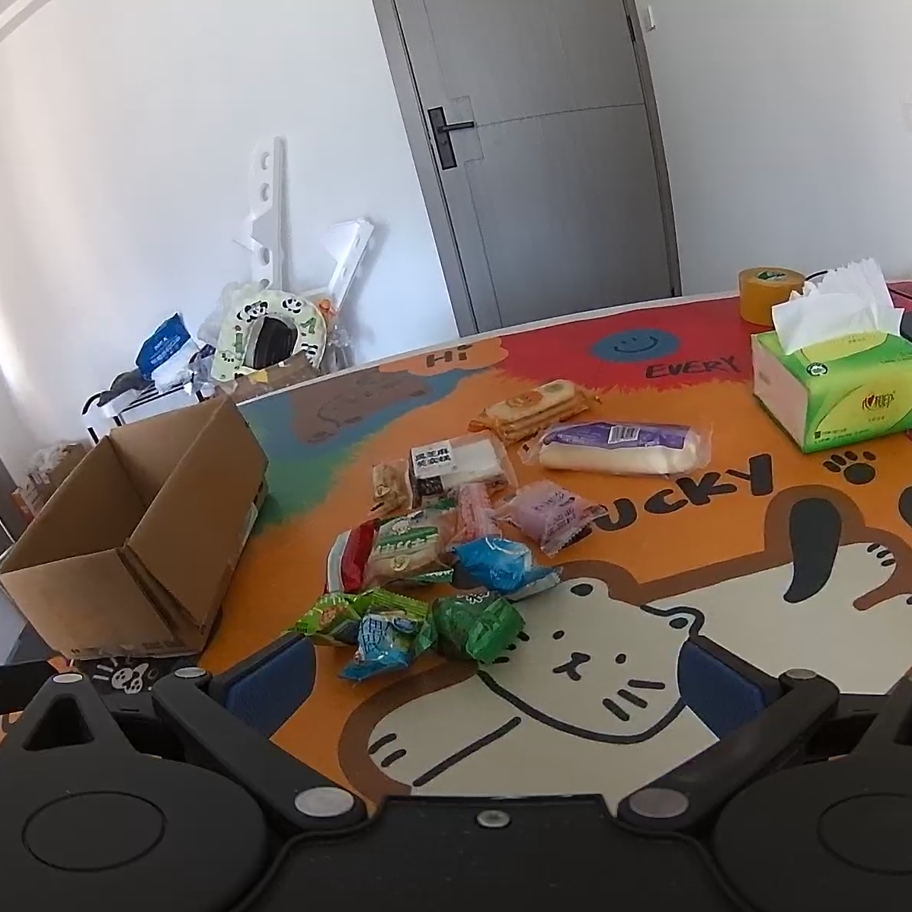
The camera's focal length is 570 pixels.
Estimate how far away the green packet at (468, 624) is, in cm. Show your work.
Real size ≈ 4.7 cm
Endpoints: (428, 617), (517, 634)
Size in pixels = √((517 − 428)² + (634 − 617)²) = 91 px
Distance from the camera = focal length × real size ÷ size in pixels = 570 × 4.7 ÷ 91 = 29.4 cm
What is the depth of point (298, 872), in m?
0.045
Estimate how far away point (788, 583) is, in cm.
28.7
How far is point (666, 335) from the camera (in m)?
0.582
